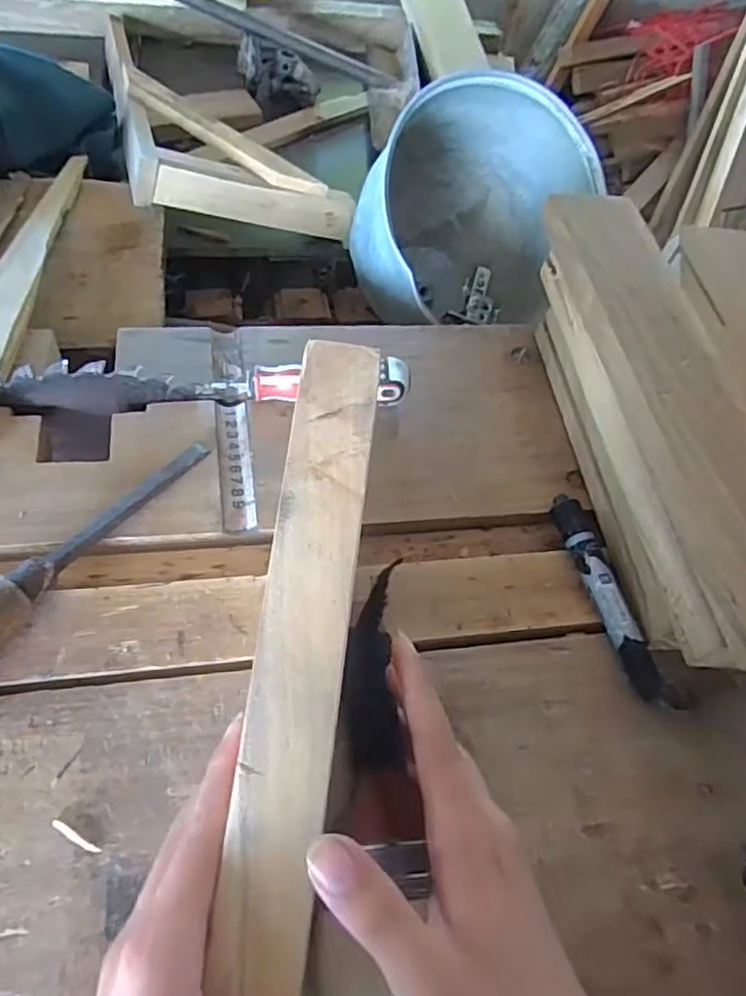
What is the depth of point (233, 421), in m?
0.468
